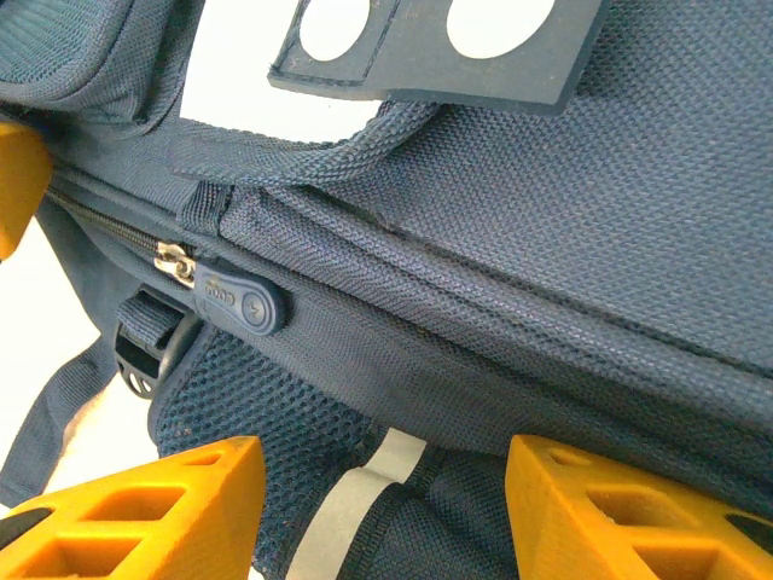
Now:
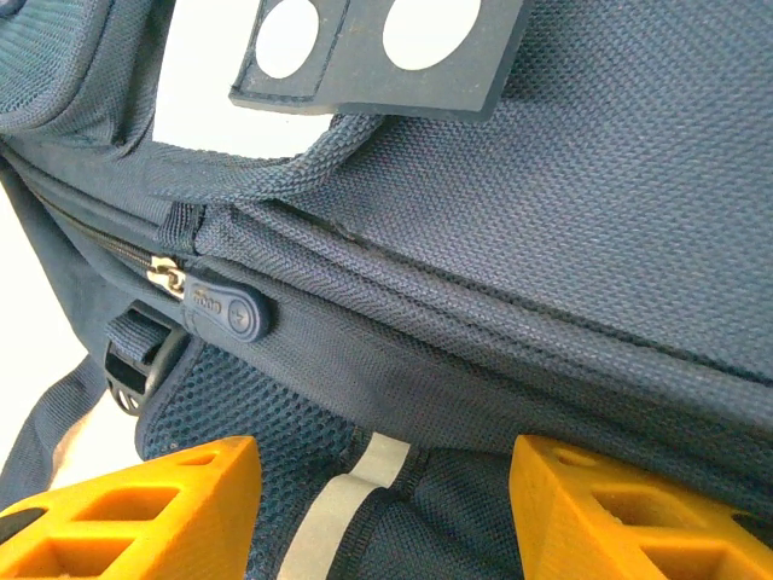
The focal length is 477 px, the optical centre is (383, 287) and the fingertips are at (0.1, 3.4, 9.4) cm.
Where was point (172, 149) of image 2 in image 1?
[202, 127]
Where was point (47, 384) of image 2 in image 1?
[61, 363]
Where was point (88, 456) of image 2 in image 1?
[100, 436]
